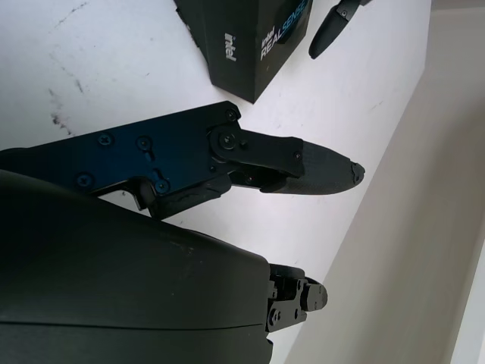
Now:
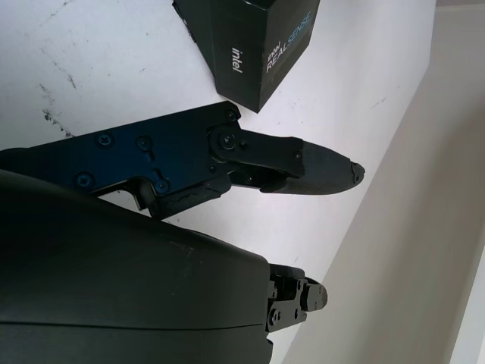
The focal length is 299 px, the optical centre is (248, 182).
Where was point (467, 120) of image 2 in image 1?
[464, 121]
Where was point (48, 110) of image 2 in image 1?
[56, 114]
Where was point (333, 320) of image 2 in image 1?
[332, 320]
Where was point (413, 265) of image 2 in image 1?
[412, 264]
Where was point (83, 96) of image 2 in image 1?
[90, 100]
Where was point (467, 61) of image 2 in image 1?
[463, 62]
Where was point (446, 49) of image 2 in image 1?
[443, 51]
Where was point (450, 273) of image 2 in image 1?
[448, 272]
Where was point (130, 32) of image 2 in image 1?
[135, 37]
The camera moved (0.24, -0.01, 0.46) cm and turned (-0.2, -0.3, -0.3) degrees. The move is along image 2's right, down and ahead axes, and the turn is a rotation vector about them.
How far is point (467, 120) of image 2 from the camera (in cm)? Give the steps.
In image 1: (464, 121)
Lens distortion: small
Without the rotation = (464, 121) rotated by (0.2, 0.3, 0.3) degrees = (467, 121)
Shift in y = 121 - 120 = 1 px, too small to triangulate
Depth ≈ 101.9 cm
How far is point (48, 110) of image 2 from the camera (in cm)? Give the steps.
In image 1: (56, 114)
Lens distortion: small
Without the rotation = (56, 114) rotated by (0.2, 0.3, 0.3) degrees = (58, 112)
Shift in x = 58 - 48 = 10 px
Pixels from centre = 58 - 248 = -190 px
Depth = (focal length * move right - pixels from centre * move ahead) / shift = (299 * 0.24 - (-190) * 0.46) / 10 = (71.76 - (-87.4)) / 10 = 159.16 / 10 = 15.9 cm
